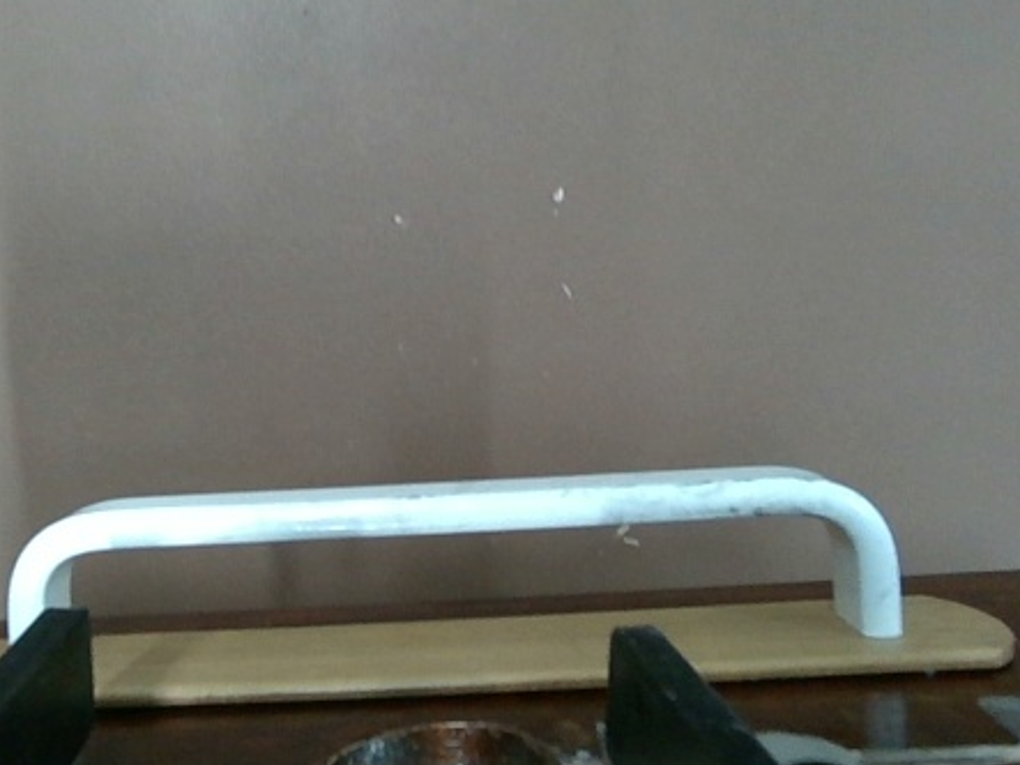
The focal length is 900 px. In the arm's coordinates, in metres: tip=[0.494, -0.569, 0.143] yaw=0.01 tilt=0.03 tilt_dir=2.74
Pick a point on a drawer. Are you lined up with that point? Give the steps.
Drawer: pixel (450, 646)
Going straight down, the gripper lands at: (395, 466)
Offset right in the picture ~ 0.018 m
Offset up in the picture ~ -0.005 m
Picture right, in the arm's axes = (cos(yaw), sin(yaw)) = (cos(0.01), sin(0.01)) = (1.000, 0.010)
Picture up, in the arm's axes = (-sin(yaw), cos(yaw)) = (-0.010, 1.000)
Move = offset right * picture right + offset up * picture up = 0.018 * (1.000, 0.010) + (-0.005) * (-0.010, 1.000) = (0.018, -0.005) m
Goal = tip + move = (0.494, -0.569) + (0.018, -0.005) = (0.512, -0.574) m
Length of the move = sqrt(0.018**2 + (-0.005)**2) = 0.019 m
Lined up (within 0.02 m)? 0.019 < 0.02, so yes
